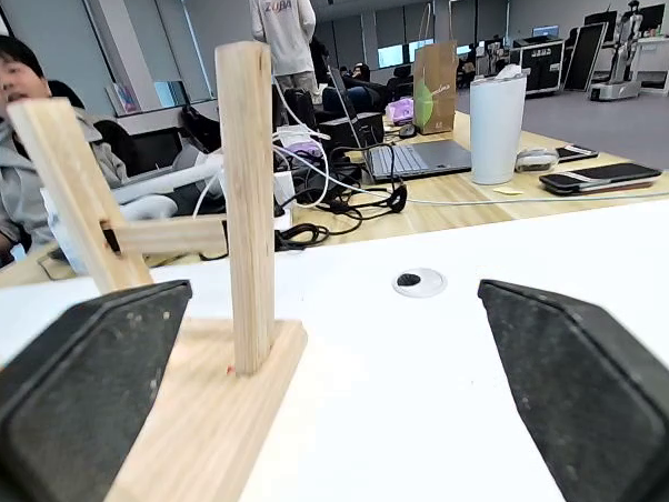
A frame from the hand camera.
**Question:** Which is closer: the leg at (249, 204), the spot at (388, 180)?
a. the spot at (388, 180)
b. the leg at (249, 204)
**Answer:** b. the leg at (249, 204)

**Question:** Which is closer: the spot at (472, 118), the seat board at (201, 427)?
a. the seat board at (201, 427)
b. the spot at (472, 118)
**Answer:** a. the seat board at (201, 427)

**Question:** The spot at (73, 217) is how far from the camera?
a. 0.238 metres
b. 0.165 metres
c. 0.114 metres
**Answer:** a. 0.238 metres

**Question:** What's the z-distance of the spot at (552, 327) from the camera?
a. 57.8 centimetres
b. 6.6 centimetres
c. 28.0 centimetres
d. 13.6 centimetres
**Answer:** b. 6.6 centimetres

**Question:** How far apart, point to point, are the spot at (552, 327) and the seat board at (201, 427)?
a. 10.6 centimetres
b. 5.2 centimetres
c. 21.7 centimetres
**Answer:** c. 21.7 centimetres

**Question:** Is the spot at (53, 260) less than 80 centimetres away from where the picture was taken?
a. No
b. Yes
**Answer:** b. Yes

